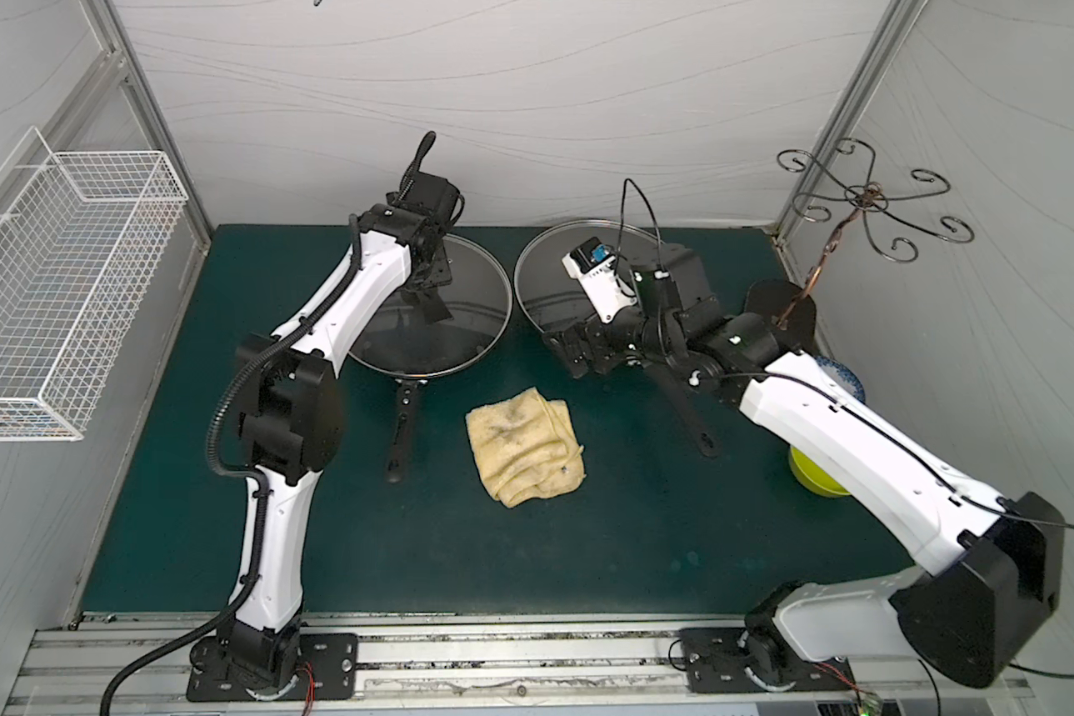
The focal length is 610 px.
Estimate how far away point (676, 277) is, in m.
0.572
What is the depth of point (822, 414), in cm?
49.4
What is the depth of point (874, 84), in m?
0.995
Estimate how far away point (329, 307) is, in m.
0.599
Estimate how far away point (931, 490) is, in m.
0.443
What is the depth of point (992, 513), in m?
0.423
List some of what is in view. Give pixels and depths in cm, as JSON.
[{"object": "yellow cleaning cloth", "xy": [526, 447], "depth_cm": 92.4}, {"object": "black base copper hook stand", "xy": [857, 193], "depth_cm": 84.4}]
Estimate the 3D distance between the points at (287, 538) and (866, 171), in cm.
90.1
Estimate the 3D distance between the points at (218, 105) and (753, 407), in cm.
94.0
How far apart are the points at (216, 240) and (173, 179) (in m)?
0.462
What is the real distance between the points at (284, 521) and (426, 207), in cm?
38.9
